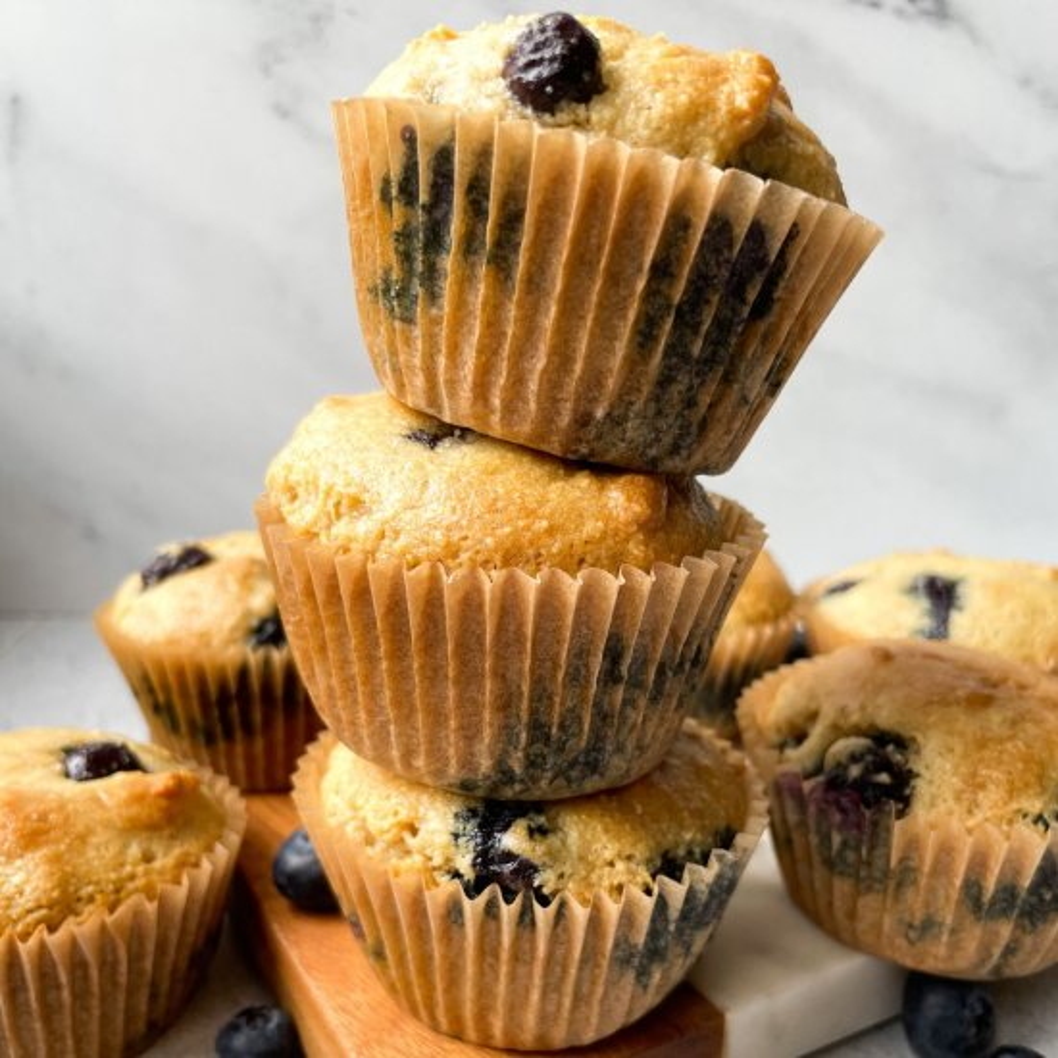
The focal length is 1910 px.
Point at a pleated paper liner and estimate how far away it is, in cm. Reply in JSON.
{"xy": [583, 283], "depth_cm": 24.0}
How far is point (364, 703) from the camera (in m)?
0.263
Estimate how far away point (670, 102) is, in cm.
23.6
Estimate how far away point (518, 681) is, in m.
0.253
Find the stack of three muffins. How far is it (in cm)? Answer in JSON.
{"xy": [543, 554], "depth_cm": 24.9}
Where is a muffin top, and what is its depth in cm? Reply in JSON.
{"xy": [618, 91], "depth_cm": 23.7}
